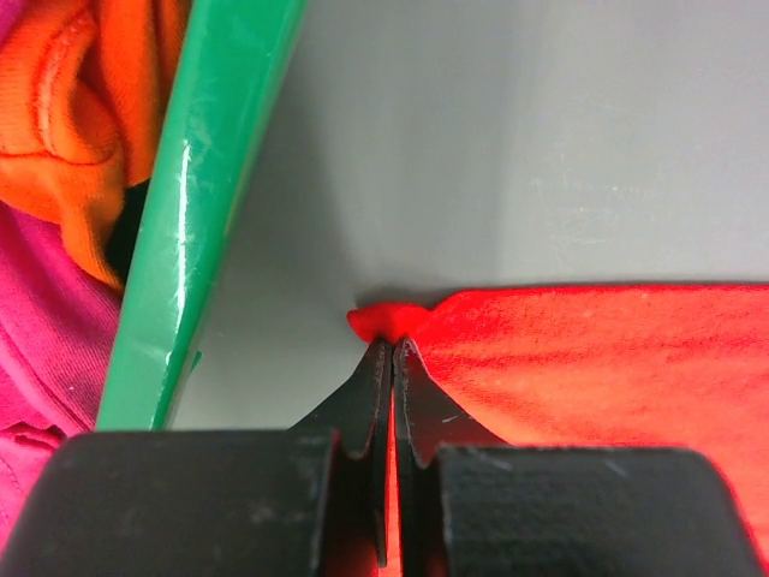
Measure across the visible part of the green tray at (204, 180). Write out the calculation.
Actual size ≈ 1.2 cm
Opposite edges: (146, 199), (230, 223)
Size in pixels = √((230 - 146)² + (223 - 199)²) = 87 px
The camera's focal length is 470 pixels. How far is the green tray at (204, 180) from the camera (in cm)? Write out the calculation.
Depth = focal length × actual size / size in pixels = 470 × 1.2 / 87 = 6.5 cm
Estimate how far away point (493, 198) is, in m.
0.128
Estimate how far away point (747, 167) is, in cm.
12.5
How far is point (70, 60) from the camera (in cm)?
6.6
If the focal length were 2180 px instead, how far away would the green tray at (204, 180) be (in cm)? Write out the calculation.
Depth = focal length × actual size / size in pixels = 2180 × 1.2 / 87 = 30.1 cm
